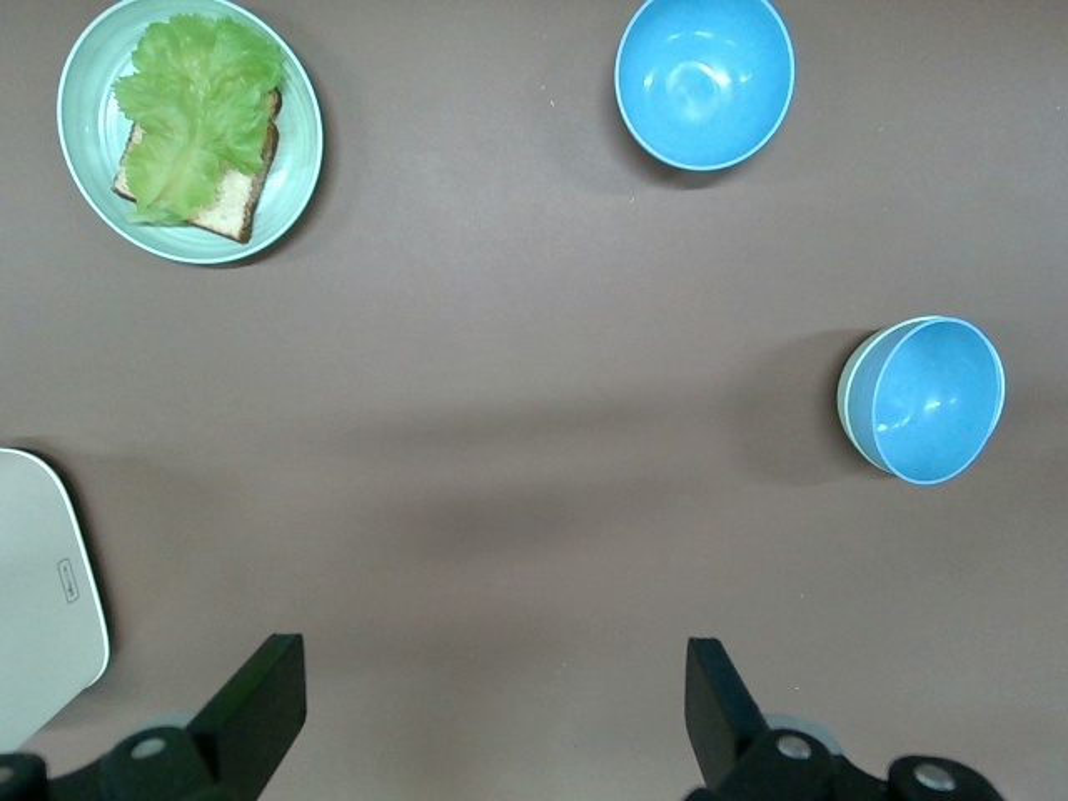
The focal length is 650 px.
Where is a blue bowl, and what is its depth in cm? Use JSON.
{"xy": [703, 65], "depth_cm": 51.5}
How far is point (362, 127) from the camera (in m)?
0.523
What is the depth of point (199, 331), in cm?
54.8
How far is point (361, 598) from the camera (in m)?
0.597
